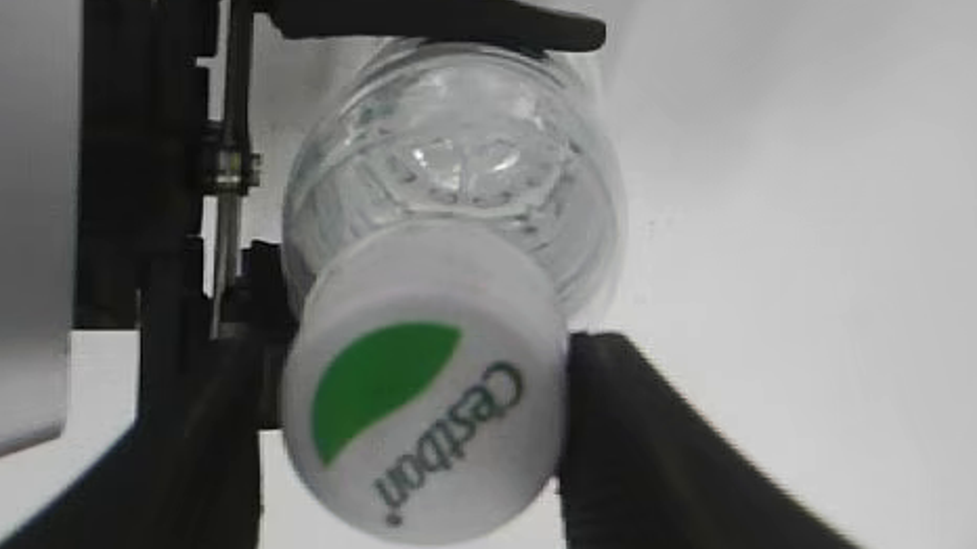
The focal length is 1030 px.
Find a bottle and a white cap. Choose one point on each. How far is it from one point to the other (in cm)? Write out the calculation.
Bottle: at (449, 332), depth ≈ 10.6 cm
White cap: at (422, 394), depth ≈ 10.8 cm
Gap in the image plane ≈ 0.7 cm
Depth gap = 10.8 − 10.6 = 0.2 cm
Straight-line distance = √(gap in the image plane² + depth gap²) = √(0.7² + 0.2²) = 0.7 cm
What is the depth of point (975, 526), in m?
0.29
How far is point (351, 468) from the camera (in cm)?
11.0
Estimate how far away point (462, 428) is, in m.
0.11
